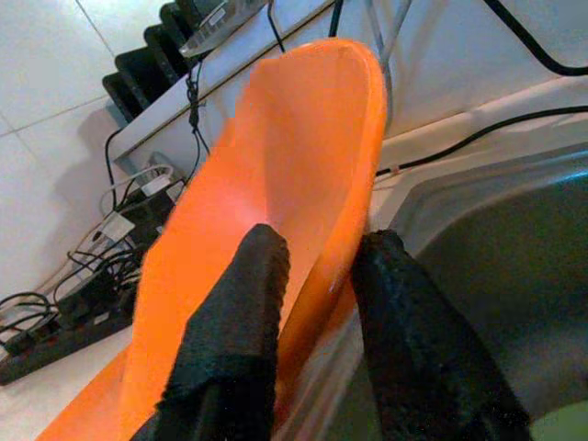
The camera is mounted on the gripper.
more distant: the surface at (162,38) or the surface at (489,141): the surface at (162,38)
more distant: the surface at (344,216) or the surface at (86,129): the surface at (86,129)
more distant: the surface at (578,183) or the surface at (447,48): the surface at (447,48)
the surface at (344,216) ↔ the surface at (489,141) distance: 35 centimetres
distance from camera to the surface at (285,334): 8 centimetres
